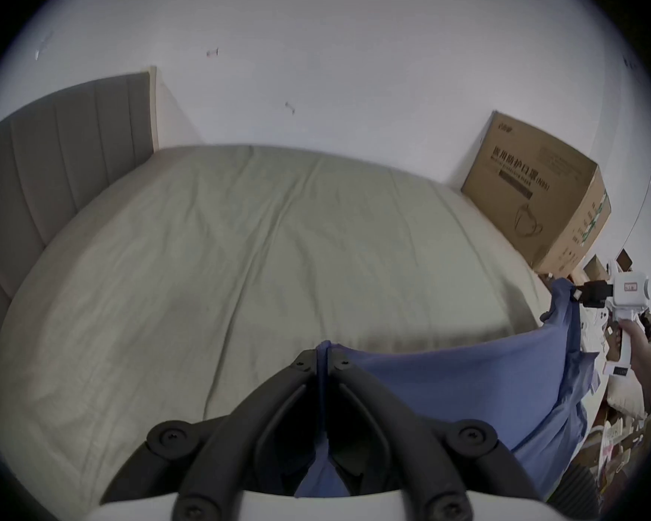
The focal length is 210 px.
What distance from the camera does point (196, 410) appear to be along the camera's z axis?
0.475 feet

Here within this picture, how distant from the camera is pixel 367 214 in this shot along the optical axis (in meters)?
0.471

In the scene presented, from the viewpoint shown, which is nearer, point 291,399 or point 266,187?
point 291,399

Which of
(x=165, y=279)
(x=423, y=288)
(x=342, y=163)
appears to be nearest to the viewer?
(x=165, y=279)

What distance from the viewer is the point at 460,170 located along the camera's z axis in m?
0.887

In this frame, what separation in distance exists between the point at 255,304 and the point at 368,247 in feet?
0.735

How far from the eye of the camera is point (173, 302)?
8.65 inches

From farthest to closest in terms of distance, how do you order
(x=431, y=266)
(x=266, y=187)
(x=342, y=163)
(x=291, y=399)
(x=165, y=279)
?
(x=342, y=163)
(x=266, y=187)
(x=431, y=266)
(x=165, y=279)
(x=291, y=399)

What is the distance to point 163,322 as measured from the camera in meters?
0.198

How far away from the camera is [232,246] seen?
312mm

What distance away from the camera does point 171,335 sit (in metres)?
0.191

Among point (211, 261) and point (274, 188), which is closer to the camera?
point (211, 261)

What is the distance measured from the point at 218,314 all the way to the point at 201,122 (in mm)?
841

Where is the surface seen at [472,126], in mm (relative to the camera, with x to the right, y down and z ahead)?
(702, -640, 721)

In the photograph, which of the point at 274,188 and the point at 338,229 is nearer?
the point at 338,229

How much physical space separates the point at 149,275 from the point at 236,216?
0.629 ft

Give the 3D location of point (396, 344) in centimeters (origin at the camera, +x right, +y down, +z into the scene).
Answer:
(9.0, 10.7, 24.7)

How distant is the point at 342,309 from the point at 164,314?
22.9cm

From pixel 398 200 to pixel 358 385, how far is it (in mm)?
594

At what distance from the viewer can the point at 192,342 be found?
0.194 m

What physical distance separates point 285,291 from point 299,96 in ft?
2.481

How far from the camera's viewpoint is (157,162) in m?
0.535

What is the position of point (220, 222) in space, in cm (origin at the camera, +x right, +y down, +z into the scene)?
(-18.9, -6.9, 34.8)
